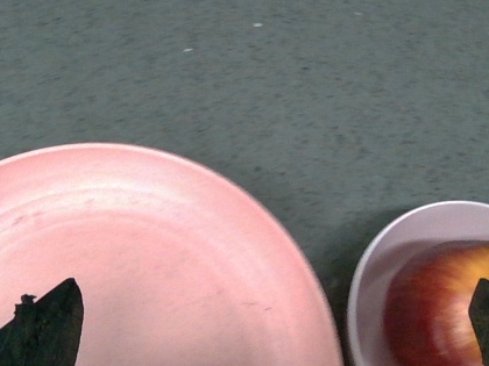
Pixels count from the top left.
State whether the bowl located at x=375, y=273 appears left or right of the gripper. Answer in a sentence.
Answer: In the photo, the bowl located at x=375, y=273 is found to the right of the gripper.
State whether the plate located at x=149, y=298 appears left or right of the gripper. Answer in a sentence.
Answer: In the photo, the plate located at x=149, y=298 is found to the left of the gripper.
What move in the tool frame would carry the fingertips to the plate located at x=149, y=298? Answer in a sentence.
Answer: In the end effector's own frame, reaching the plate located at x=149, y=298 takes a move of 49 mm to the left, 86 mm down and 99 mm forward.
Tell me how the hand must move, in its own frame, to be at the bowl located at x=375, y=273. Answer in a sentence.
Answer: The fingertips will meet the bowl located at x=375, y=273 after a gripper-frame move of 61 mm to the right, 71 mm down and 99 mm forward.
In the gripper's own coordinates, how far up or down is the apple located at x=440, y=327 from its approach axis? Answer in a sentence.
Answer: The up/down move of the end effector in its own frame that lines it up with the apple located at x=440, y=327 is 62 mm down.
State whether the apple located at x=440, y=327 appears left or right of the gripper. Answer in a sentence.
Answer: In the photo, the apple located at x=440, y=327 is found to the right of the gripper.
